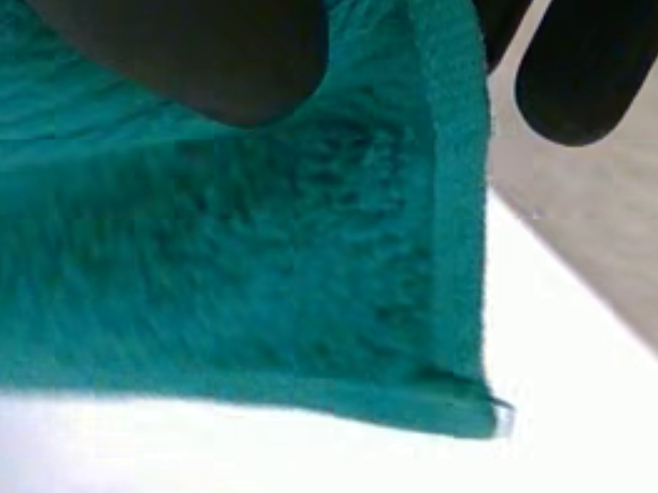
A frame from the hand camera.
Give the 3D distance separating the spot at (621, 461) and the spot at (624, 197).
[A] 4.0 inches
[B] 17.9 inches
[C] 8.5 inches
C
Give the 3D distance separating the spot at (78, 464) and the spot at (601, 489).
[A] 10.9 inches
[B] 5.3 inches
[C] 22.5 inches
A
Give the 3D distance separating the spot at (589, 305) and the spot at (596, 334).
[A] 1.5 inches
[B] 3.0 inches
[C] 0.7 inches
A
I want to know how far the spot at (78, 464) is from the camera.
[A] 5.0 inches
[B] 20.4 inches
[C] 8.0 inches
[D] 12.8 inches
D
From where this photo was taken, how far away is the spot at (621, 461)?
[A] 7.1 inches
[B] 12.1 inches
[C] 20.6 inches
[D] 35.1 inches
C
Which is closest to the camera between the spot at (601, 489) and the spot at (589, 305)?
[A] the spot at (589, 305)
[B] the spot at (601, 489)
B
